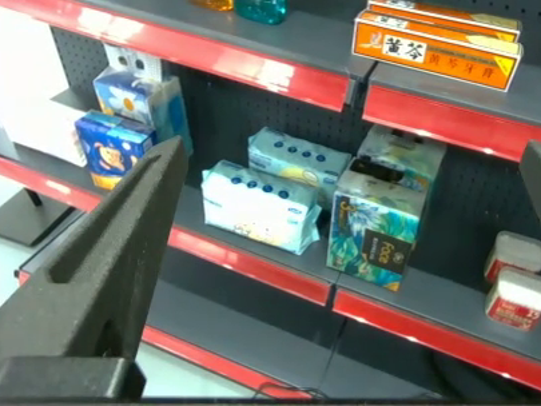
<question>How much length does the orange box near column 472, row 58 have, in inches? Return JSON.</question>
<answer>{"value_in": 7.2}</answer>
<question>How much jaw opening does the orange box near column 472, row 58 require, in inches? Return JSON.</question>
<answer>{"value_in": 1.9}</answer>
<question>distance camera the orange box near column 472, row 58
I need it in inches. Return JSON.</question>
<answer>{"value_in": 19.1}</answer>
